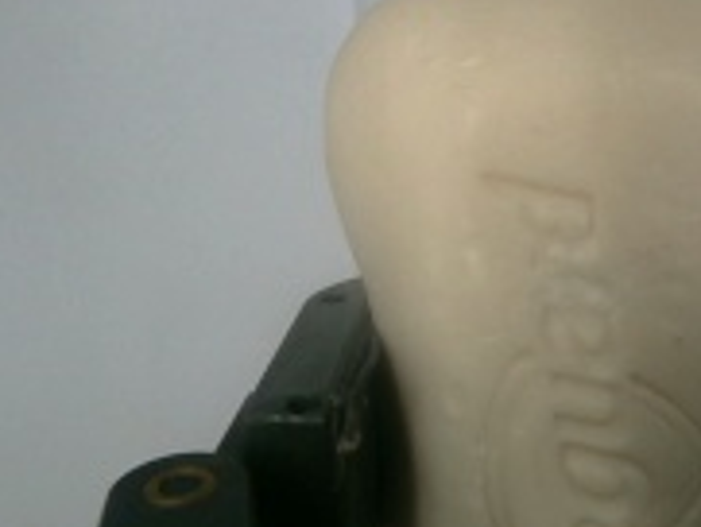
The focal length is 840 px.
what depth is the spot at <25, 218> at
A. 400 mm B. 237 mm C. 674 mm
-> B. 237 mm
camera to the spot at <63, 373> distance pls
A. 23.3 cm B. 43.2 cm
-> A. 23.3 cm
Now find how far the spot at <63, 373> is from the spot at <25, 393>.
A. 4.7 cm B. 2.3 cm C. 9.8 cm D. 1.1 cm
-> D. 1.1 cm
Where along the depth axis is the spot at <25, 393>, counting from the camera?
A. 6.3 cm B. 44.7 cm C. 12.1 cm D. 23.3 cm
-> D. 23.3 cm
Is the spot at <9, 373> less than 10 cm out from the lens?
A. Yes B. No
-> B. No
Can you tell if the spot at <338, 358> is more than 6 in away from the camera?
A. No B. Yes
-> A. No
